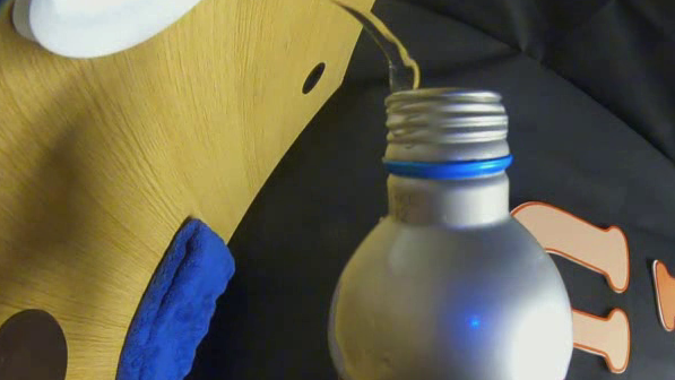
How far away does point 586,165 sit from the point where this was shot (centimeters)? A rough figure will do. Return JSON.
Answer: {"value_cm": 64}
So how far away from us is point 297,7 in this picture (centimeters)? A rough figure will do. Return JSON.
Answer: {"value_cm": 32}
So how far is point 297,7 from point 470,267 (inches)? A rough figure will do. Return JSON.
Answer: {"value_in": 13}
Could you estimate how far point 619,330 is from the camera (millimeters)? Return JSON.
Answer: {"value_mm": 427}
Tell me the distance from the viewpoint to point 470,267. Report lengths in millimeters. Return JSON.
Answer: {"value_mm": 69}
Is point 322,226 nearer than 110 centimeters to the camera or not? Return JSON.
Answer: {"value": true}
